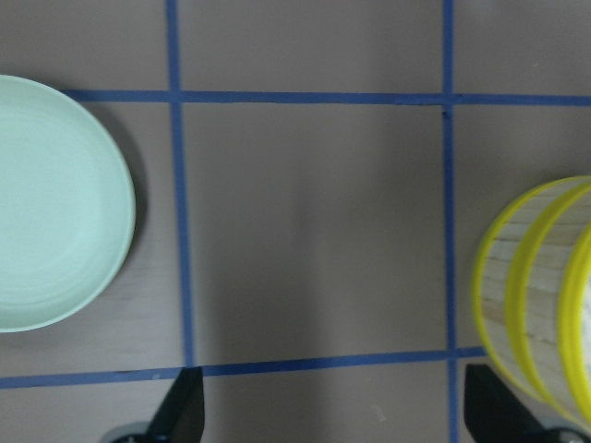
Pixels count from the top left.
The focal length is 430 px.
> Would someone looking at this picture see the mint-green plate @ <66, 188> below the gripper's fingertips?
No
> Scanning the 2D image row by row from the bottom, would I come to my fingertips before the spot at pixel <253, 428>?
No
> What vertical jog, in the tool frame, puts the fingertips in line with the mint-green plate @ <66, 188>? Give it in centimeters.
Up by 7 cm
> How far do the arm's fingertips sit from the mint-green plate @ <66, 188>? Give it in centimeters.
About 30 cm
